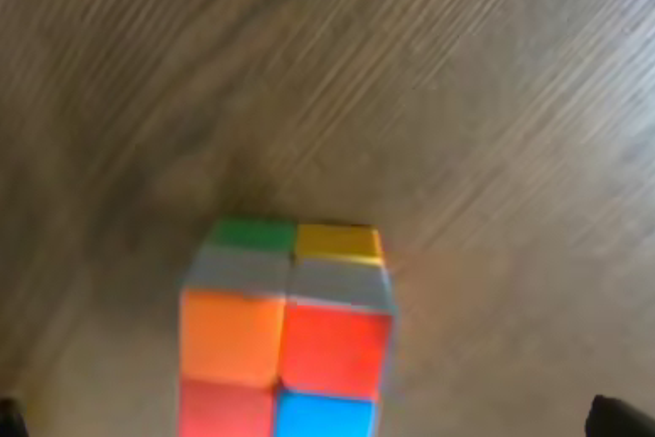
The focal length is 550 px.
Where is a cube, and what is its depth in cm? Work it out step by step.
Location: (287, 304)
Opposite edges: (182, 339), (389, 352)
Size in pixels = √((389 − 182)² + (352 − 339)²) = 207 px
Actual size ≈ 4.8 cm
Depth = focal length × actual size / size in pixels = 550 × 4.8 / 207 = 12.8 cm
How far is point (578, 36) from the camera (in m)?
0.14
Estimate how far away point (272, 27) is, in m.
0.15
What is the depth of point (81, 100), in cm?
16.1
